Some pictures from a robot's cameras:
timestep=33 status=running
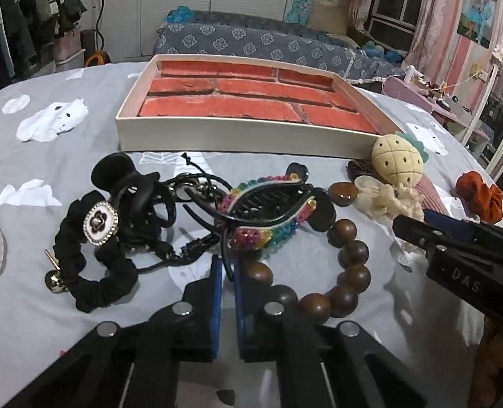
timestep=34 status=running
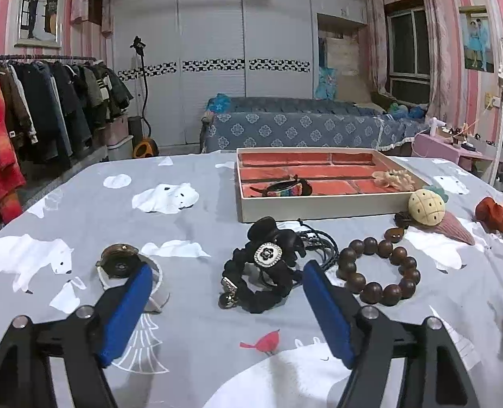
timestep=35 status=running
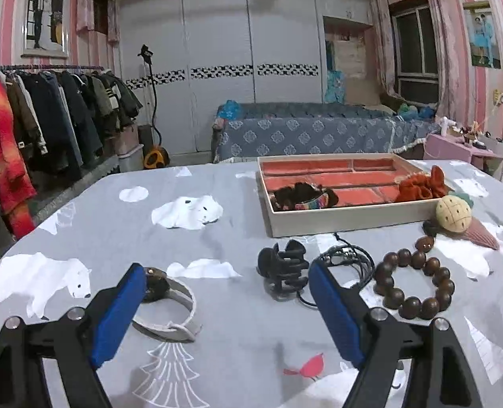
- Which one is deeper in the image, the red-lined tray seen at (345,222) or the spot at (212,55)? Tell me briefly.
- the spot at (212,55)
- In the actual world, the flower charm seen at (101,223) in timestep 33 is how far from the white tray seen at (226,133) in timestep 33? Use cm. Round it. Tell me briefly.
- My estimate is 13cm.
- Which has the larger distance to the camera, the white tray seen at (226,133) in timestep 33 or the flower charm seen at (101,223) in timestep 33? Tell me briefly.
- The white tray is more distant.
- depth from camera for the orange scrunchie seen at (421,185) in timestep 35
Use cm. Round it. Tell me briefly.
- Close to 32cm.
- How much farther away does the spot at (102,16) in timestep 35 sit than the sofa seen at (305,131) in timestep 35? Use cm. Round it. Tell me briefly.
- The spot at (102,16) in timestep 35 sits 60cm further back.
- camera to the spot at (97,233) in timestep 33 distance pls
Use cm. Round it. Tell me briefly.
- Roughly 10cm.
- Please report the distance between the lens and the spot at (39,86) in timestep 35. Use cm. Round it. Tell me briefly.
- The spot at (39,86) in timestep 35 sits about 92cm away.
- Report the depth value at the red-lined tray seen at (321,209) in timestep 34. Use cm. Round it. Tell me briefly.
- About 31cm.
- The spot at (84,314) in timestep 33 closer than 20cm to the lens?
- yes
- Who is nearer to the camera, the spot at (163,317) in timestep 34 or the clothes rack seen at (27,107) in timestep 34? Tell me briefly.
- That would be the spot at (163,317) in timestep 34.
